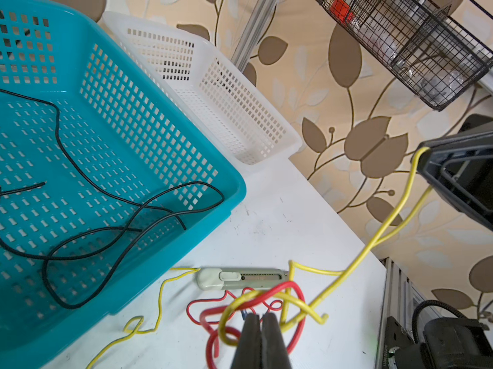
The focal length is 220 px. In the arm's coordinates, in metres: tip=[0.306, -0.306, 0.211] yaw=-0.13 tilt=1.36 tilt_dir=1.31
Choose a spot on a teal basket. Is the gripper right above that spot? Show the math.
Teal basket: at (30, 47)
Going straight down, the gripper lands: below the picture
Offset right in the picture ≈ -0.276 m
Offset up in the picture ≈ 0.302 m
Picture right, in the arm's axes = (cos(yaw), sin(yaw)) = (cos(-0.13), sin(-0.13)) = (0.992, -0.130)
Picture up, in the arm's axes = (-sin(yaw), cos(yaw)) = (0.130, 0.992)
Move = offset right * picture right + offset up * picture up = -0.276 * (0.992, -0.130) + 0.302 * (0.130, 0.992) = (-0.235, 0.335) m
Target = tip + move = (0.306, -0.306) + (-0.235, 0.335) = (0.071, 0.029) m
Length of the move = sqrt((-0.235)^2 + 0.335^2) = 0.409 m
Lined up (within 0.02 m)? 0.409 >= 0.02, so no
